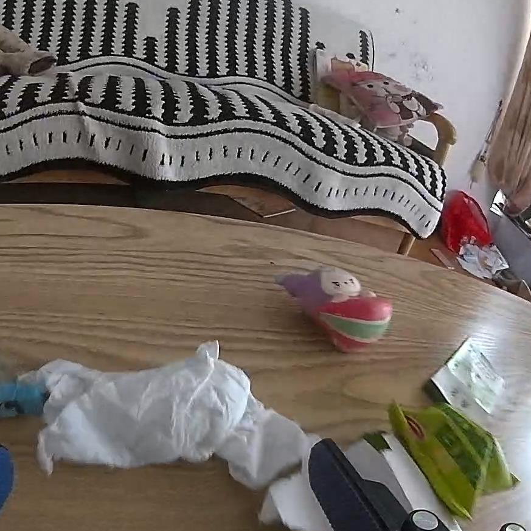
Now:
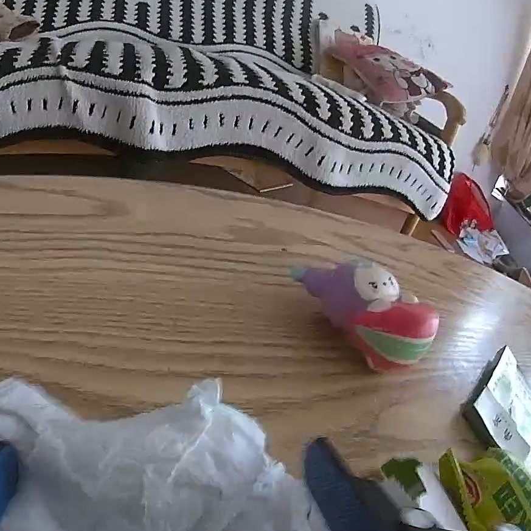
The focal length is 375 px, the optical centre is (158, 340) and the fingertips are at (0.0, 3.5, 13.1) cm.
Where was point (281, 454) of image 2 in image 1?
[267, 401]
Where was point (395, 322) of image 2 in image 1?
[353, 309]
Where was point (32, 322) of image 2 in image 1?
[80, 312]
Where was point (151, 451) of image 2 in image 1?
[176, 386]
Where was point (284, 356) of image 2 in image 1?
[271, 338]
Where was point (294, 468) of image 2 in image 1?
[276, 410]
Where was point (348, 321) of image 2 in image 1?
[316, 311]
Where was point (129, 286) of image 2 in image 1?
[151, 290]
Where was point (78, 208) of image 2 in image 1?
[106, 231]
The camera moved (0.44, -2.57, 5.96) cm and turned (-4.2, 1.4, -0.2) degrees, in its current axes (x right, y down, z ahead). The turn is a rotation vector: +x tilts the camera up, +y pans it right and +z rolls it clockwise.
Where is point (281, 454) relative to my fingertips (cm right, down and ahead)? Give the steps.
Match in image 1: (267, 401)
Lens distortion: significant, but it mostly cancels in the depth
Without the rotation = (267, 401) rotated by (4.2, -1.4, 0.2) degrees = (256, 373)
Parallax in y = 373 − 454 = -81 px
Pixels from centre = 373 − 340 = 33 px
Depth = (focal length × move down − pixels from centre × move ahead) ÷ parallax = (375 × (-2.57) − 33 × 5.96) ÷ (-81) = (-963.75 − 196.68) ÷ (-81) = -1160.43 ÷ (-81) = 14.3 cm
Right of the camera ≈ 5.1 cm
Down from the camera ≈ 4.7 cm
From the fingertips = (right, down, depth) − fingertips = (5.1, 4.7, 14.3) − (0.0, 3.5, 13.1) = (5.1, 1.2, 1.2) cm
Would the fingertips close on that exact spot? no
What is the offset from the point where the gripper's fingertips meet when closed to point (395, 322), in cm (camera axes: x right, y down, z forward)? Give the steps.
Match in image 1: (353, 309)
Lens distortion: too large to triangulate
Depth by eye ≈ 14.9 cm
Right of the camera ≈ 11.1 cm
Down from the camera ≈ -0.9 cm
From the fingertips = (right, down, depth) − fingertips = (11.1, -0.9, 14.9) − (0.0, 3.5, 13.1) = (11.1, -4.4, 1.8) cm
Would the fingertips close on that exact spot? no
